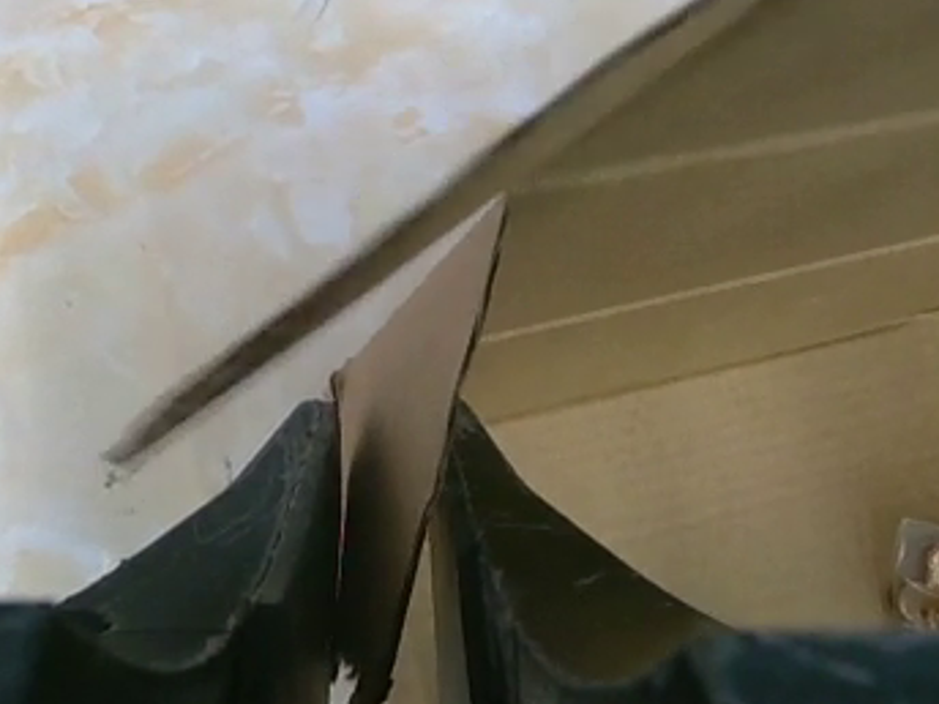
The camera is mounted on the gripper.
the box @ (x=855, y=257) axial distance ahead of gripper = 2.0 in
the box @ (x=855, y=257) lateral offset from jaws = right: 3.5 in
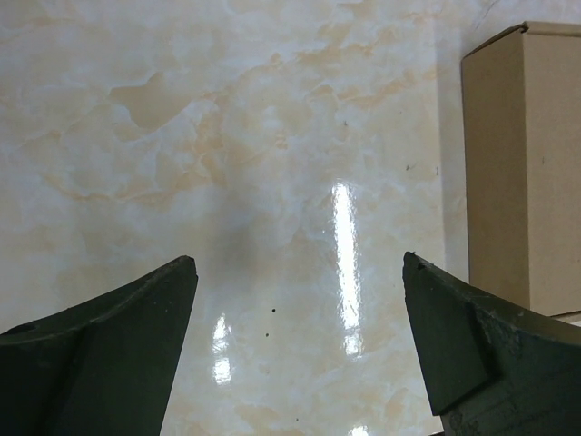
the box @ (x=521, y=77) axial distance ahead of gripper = 4.5 in
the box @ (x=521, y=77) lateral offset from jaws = right: 5.1 in
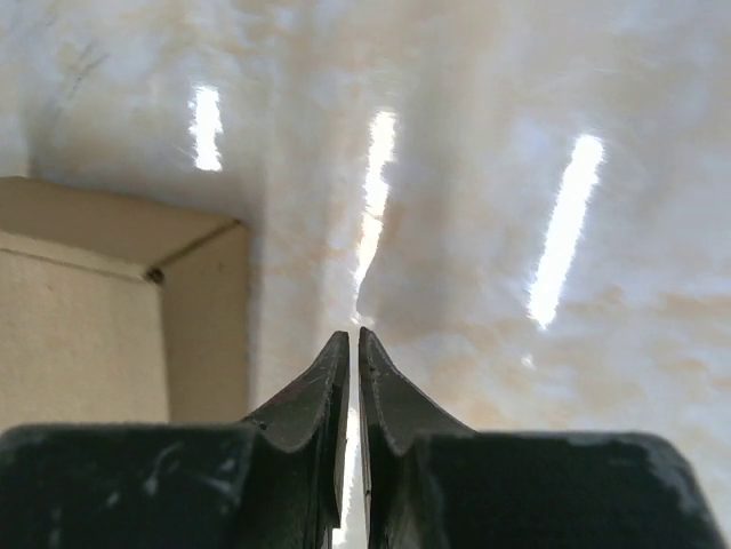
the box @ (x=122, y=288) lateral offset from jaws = left: 2.3 in
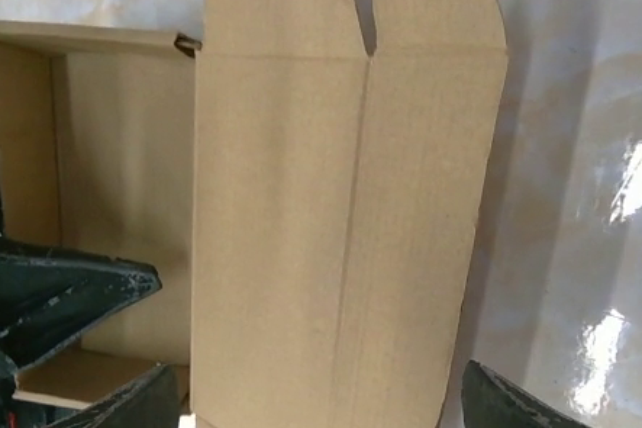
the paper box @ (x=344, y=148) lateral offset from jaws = right: 0.3 in
